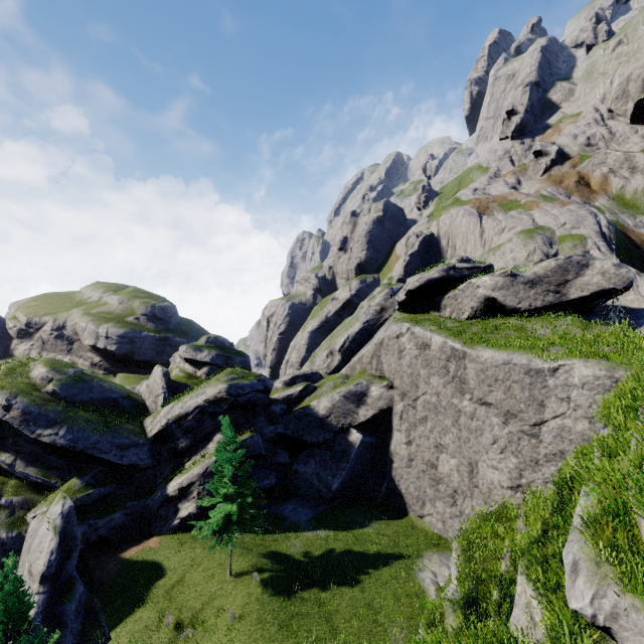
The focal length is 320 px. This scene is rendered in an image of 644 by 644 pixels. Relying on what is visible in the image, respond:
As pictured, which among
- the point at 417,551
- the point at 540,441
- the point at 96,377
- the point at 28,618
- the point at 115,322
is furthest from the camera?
the point at 115,322

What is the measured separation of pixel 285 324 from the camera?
70500mm

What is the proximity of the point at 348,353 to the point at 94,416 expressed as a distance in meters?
29.4

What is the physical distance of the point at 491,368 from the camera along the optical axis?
2220 centimetres

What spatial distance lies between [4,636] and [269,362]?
200 feet

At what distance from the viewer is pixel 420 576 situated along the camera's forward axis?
2203 centimetres

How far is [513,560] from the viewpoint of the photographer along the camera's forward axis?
1494 cm

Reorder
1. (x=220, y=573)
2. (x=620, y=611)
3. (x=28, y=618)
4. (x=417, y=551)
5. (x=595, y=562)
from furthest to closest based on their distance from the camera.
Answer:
1. (x=417, y=551)
2. (x=220, y=573)
3. (x=28, y=618)
4. (x=595, y=562)
5. (x=620, y=611)

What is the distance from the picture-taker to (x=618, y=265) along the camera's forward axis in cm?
2817

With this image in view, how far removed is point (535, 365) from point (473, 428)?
21.4 ft

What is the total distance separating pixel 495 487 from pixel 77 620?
1122 inches

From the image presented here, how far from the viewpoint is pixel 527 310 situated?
28.1 meters

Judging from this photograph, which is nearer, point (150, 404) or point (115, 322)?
point (150, 404)

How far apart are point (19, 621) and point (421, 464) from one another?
26685mm

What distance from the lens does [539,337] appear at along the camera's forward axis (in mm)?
24266

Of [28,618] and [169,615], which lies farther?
[169,615]

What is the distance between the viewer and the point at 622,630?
6.04 meters

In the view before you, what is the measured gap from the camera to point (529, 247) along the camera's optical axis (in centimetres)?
4016

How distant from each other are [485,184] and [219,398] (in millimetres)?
64331

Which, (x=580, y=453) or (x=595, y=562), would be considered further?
(x=580, y=453)

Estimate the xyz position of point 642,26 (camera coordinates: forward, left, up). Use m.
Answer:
(71.06, -70.73, 65.18)

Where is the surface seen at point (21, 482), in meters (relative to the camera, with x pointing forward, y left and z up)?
(27.64, 25.78, -13.78)

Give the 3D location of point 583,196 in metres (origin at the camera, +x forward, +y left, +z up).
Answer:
(51.44, -41.71, 20.01)
